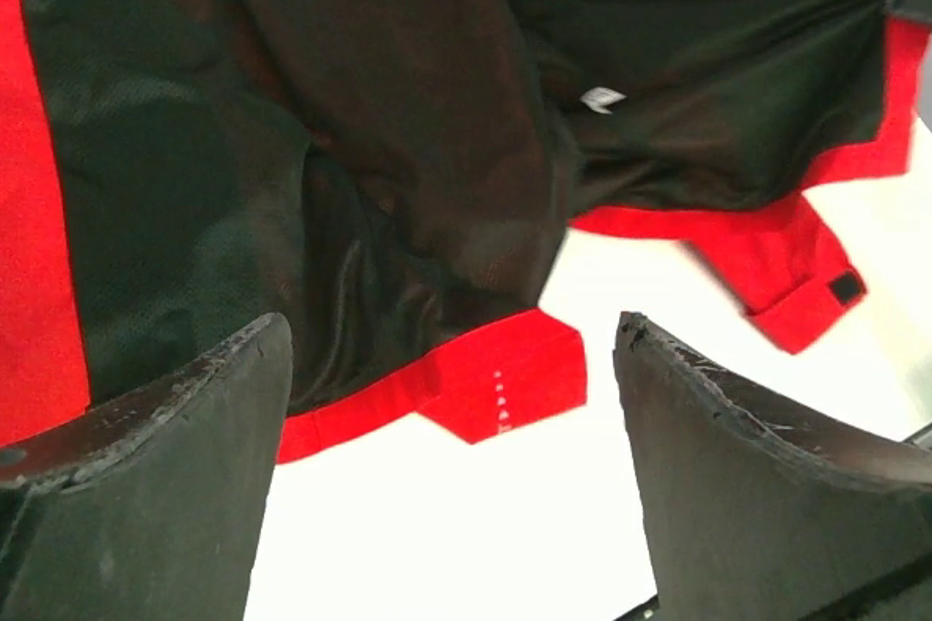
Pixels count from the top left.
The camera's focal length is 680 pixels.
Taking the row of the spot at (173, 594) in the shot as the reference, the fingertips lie above it.
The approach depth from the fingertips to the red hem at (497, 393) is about 9.9 cm.
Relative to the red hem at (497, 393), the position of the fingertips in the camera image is higher.
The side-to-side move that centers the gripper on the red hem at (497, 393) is 2.4 cm right.
